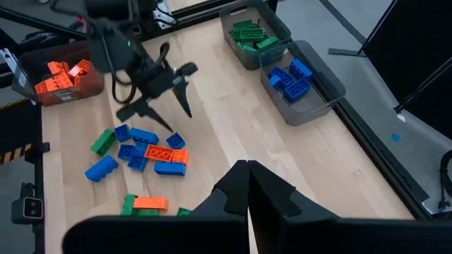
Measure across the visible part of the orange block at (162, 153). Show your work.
Actual size ≈ 6.3 cm
Edges: (146, 151), (172, 155)
Apparent size = √((172 − 146)² + (155 − 151)²) = 26 px
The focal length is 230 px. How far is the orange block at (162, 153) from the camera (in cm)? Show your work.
Depth = focal length × actual size / apparent size = 230 × 6.3 / 26 = 55.7 cm
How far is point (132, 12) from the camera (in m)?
0.381
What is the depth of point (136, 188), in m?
0.515
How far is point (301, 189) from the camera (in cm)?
49.7
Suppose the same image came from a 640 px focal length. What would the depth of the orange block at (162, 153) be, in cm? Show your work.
Depth = focal length × actual size / apparent size = 640 × 6.3 / 26 = 155.1 cm
